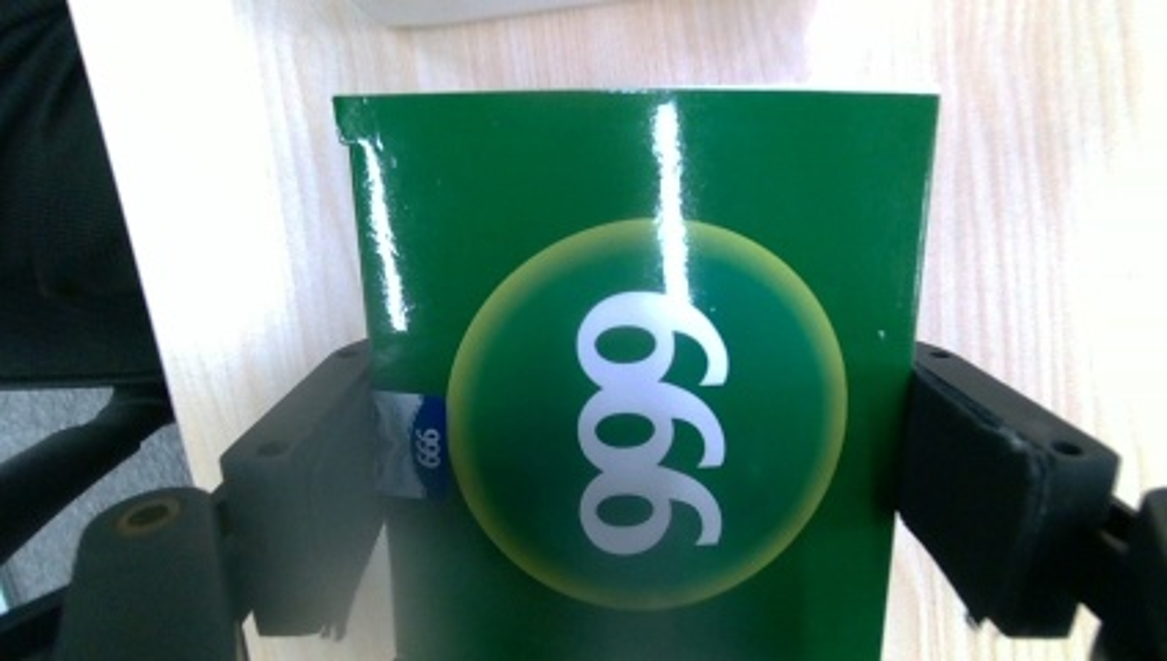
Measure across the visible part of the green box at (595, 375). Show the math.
Real size: about 7.3 cm
Endpoints: (375, 375), (906, 375)
Size in the image = 906 - 375 = 531 px
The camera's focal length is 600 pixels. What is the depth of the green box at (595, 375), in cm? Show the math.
Depth = focal length * real size / size in the image = 600 * 7.3 / 531 = 8.2 cm
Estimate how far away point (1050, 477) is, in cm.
6.3
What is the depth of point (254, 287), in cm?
21.0
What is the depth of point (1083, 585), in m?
0.065
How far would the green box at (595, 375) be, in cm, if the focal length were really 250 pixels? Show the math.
Depth = focal length * real size / size in the image = 250 * 7.3 / 531 = 3.4 cm
